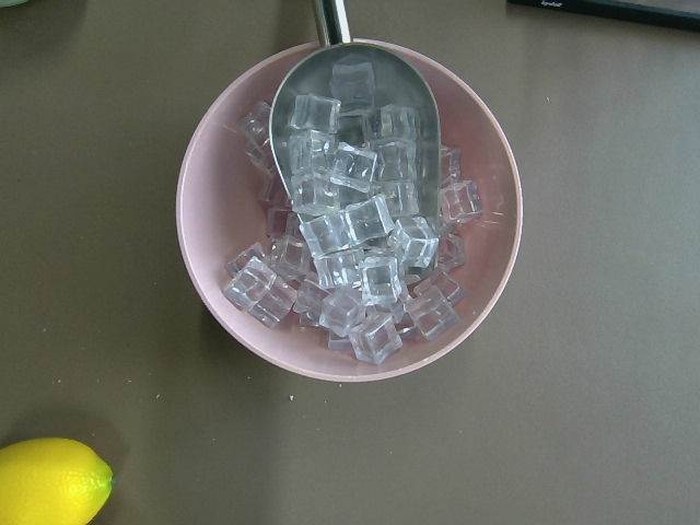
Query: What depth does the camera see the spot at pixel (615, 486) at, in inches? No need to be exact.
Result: 15 in
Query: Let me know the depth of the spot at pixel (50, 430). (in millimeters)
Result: 370 mm
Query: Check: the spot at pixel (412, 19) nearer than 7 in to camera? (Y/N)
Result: N
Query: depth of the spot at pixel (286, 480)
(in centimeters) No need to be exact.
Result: 37 cm
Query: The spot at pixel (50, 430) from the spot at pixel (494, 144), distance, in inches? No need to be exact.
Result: 15 in
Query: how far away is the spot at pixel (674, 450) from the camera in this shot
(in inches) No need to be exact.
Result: 15 in
